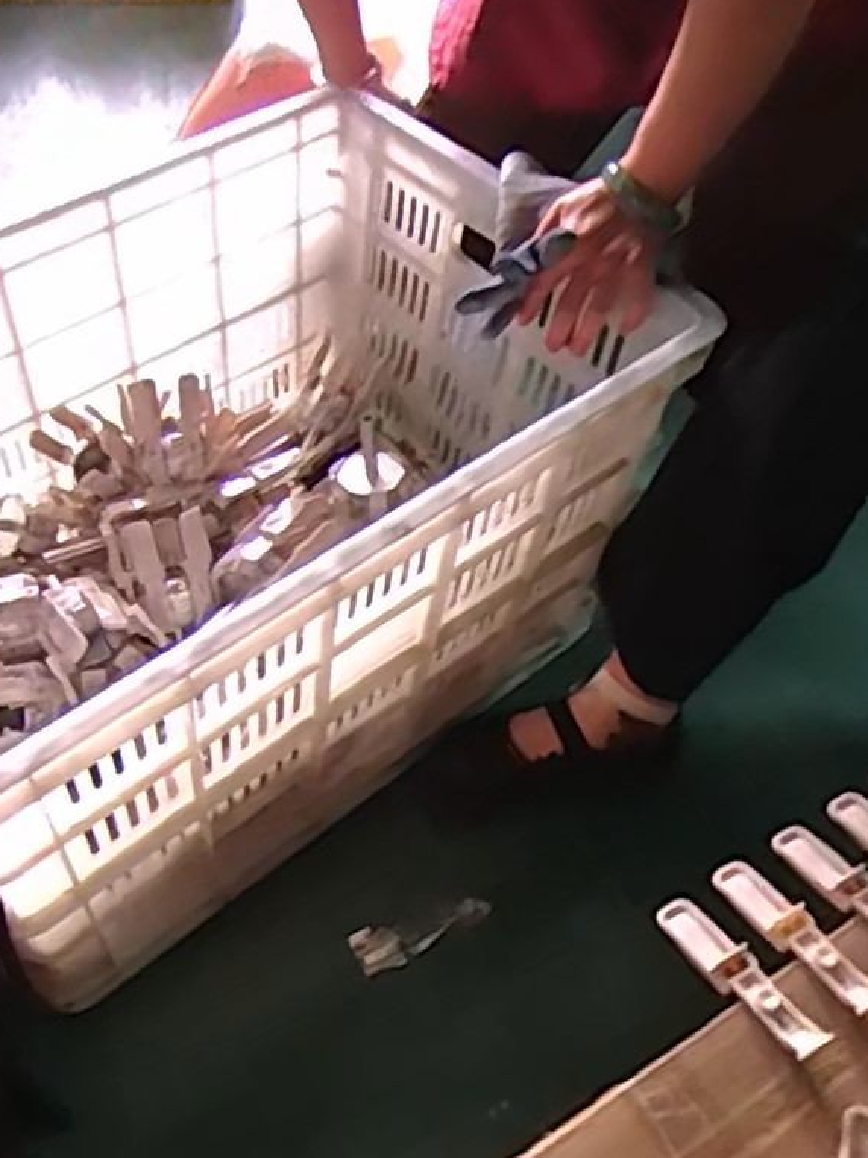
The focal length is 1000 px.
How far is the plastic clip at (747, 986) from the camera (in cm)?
52.8
